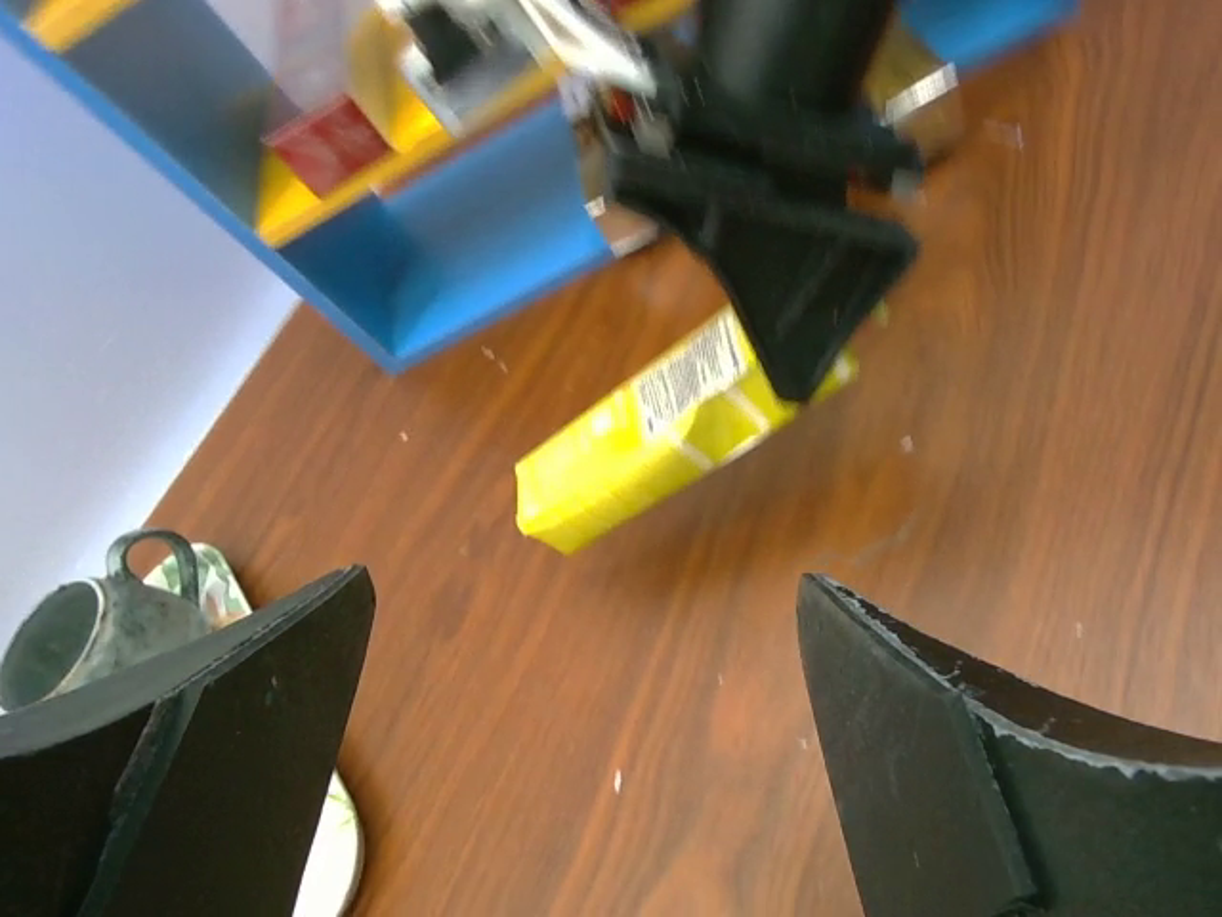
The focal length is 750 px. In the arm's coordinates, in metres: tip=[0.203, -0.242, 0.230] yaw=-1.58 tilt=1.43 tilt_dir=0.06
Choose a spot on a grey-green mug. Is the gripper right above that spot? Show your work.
Grey-green mug: pixel (104, 625)
Spot straight below the gripper: (814, 773)
Offset right in the image ≈ -0.361 m
Offset up in the image ≈ 0.087 m
Image right, in the arm's axes = (cos(yaw), sin(yaw)) = (cos(-1.58), sin(-1.58)) = (-0.009, -1.000)
Image up, in the arm's axes = (-sin(yaw), cos(yaw)) = (1.000, -0.009)
Move = offset right × image right + offset up × image up = -0.361 × (-0.009, -1.000) + 0.087 × (1.000, -0.009) = (0.090, 0.360) m
New position = tip + move = (0.203, -0.242) + (0.090, 0.360) = (0.293, 0.118) m
Distance to move = √(0.090² + 0.360²) = 0.371 m
Lined up (within 0.02 m)? 0.371 ≥ 0.02, so no
